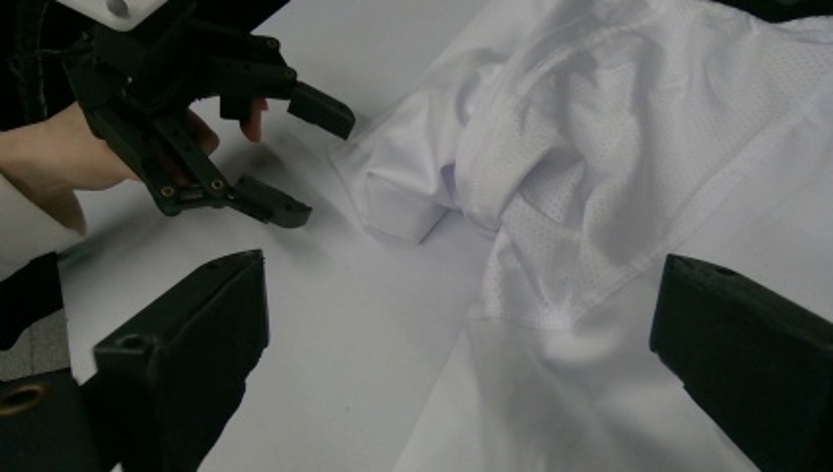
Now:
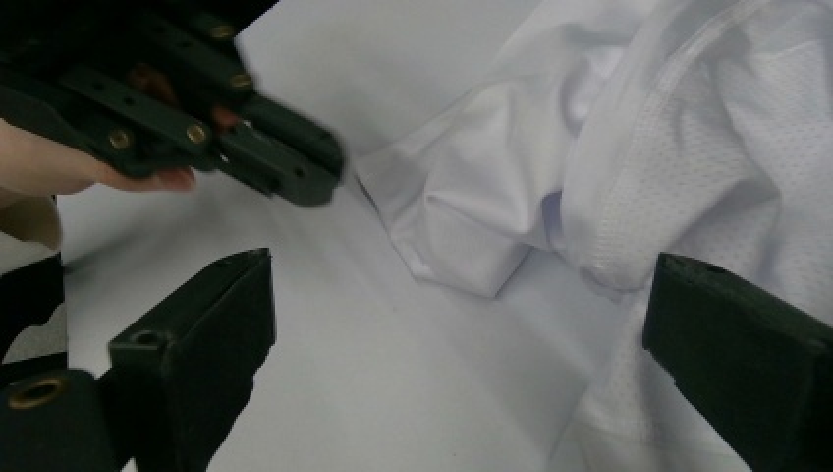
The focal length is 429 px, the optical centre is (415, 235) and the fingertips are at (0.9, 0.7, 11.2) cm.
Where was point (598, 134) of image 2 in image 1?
[478, 123]
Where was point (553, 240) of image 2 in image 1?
[454, 200]
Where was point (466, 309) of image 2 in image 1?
[399, 256]
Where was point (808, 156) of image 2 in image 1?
[616, 138]
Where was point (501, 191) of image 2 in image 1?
[420, 167]
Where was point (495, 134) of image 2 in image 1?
[418, 127]
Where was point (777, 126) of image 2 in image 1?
[601, 119]
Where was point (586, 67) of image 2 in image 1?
[478, 78]
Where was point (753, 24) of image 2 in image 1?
[599, 50]
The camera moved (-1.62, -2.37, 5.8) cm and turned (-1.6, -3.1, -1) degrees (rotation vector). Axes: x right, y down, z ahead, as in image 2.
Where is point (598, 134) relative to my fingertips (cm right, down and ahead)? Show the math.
Match in image 1: (478, 123)
Lens distortion: small
Corrected for the turn = (478, 123) rotated by (1.6, 3.1, 1) degrees = (505, 110)
Disparity in x = 505 - 598 = -93 px
Pixels from centre = 505 - 415 = 90 px
Depth = (focal length * move right - pixels from centre * move ahead) / disparity = (429 * (-1.62) - 90 * 5.8) / (-93) = (-694.98 - 522) / (-93) = -1216.98 / (-93) = 13.1 cm
Right of the camera = (x - centre x) * depth / focal length = (598 - 415) * 13.1 / 429 = 5.6 cm
Down from the camera = (y - centre y) * depth / focal length = (134 - 235) * 13.1 / 429 = -3.1 cm
Offset = (right, down, depth) - fingertips = (5.6, -3.1, 13.1) - (0.9, 0.7, 11.2) = (4.7, -3.8, 1.9) cm
Between the fingers? no
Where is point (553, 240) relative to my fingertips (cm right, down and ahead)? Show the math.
Match in image 1: (454, 200)
Lens distortion: small
Corrected for the turn = (454, 200) rotated by (1.6, 3.1, 1) degrees = (478, 189)
Disparity in x = 478 - 553 = -75 px
Pixels from centre = 478 - 415 = 63 px
Depth = (focal length * move right - pixels from centre * move ahead) / disparity = (429 * (-1.62) - 63 * 5.8) / (-75) = (-694.98 - 365.4) / (-75) = -1060.38 / (-75) = 14.1 cm
Right of the camera = (x - centre x) * depth / focal length = (553 - 415) * 14.1 / 429 = 4.5 cm
Down from the camera = (y - centre y) * depth / focal length = (240 - 235) * 14.1 / 429 = 0.2 cm
Offset = (right, down, depth) - fingertips = (4.5, 0.2, 14.1) - (0.9, 0.7, 11.2) = (3.6, -0.5, 2.9) cm
Between the fingers? no
